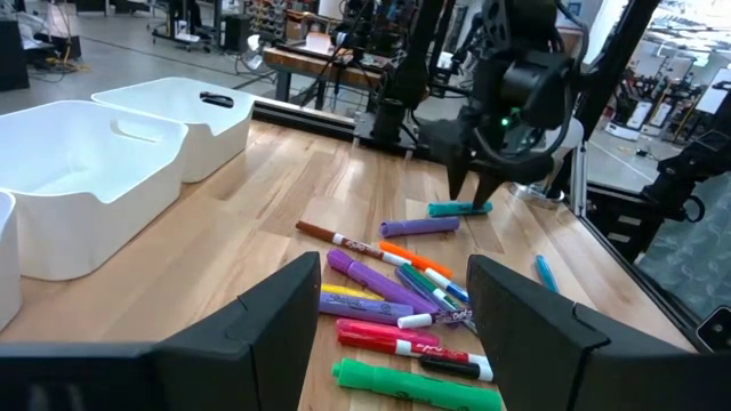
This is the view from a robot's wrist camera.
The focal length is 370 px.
To line the gripper up with the purple marker at (367, 277), it should move 12 mm to the left and 129 mm down.
For the fingertips to be even with the green marker at (371, 377), the arm must advance 104 mm.
Only counting the approach direction, the purple marker at (367, 277) is forward of the fingertip plane by 216 mm.
Judging by the wrist camera, the tool tip reaches alignment with the green marker at (371, 377) by moving down.
